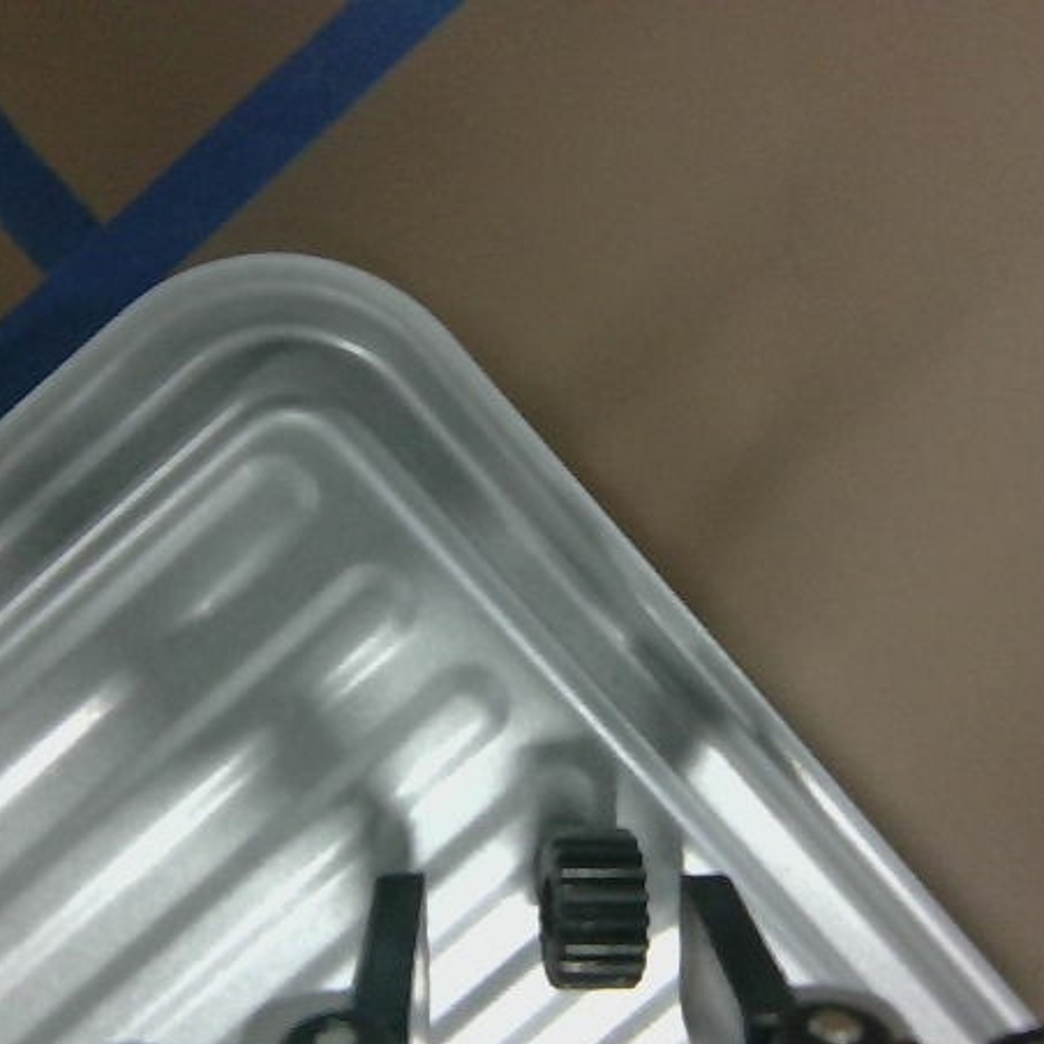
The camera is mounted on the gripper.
Toward the ribbed metal tray at [262, 624], the gear must move in the image in this vertical direction: up.
In the photo, the ribbed metal tray at [262, 624] appears, relative to the gear, more to the left.
